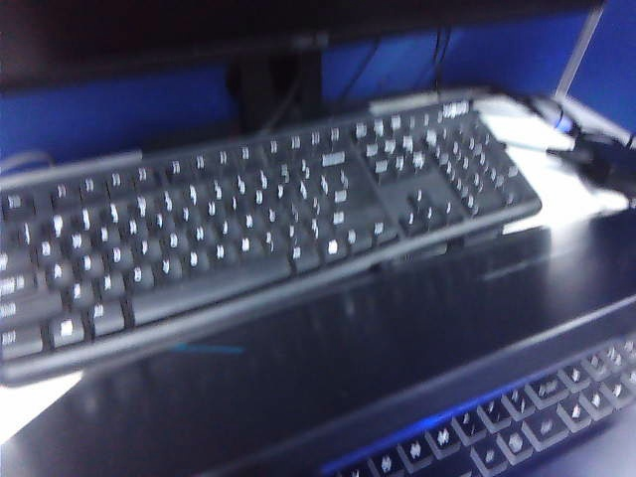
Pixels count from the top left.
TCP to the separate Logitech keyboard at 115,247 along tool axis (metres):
0.208
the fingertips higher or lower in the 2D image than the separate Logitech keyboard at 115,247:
lower
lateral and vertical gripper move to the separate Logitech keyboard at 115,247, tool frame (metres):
left: 0.140 / down: 0.079
